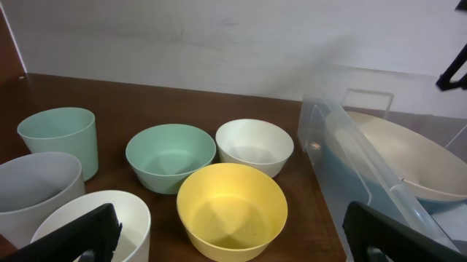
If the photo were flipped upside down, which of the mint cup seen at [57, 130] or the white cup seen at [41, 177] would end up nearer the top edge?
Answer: the white cup
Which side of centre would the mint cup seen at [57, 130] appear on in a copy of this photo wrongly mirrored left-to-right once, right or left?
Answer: right
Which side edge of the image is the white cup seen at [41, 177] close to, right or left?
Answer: left
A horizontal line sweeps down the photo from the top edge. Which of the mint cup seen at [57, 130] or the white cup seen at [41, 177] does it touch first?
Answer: the mint cup
